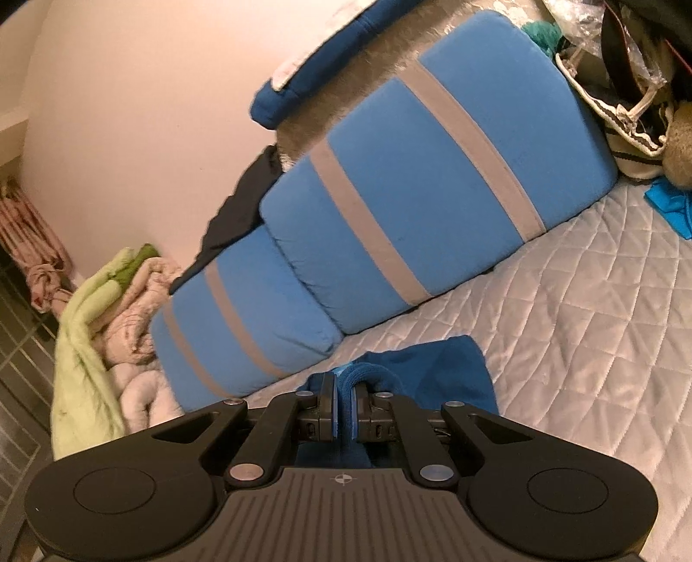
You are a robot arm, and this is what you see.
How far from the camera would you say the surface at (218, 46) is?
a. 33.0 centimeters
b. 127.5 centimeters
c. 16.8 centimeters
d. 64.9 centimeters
d
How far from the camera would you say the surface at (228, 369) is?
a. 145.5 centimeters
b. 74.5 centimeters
b
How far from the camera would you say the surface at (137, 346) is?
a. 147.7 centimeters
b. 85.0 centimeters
b
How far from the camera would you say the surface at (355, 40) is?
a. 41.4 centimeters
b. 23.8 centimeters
a
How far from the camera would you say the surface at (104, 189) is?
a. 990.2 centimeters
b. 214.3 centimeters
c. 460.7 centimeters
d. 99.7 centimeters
d
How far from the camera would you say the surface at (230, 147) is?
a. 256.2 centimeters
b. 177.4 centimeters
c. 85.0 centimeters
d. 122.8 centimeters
c
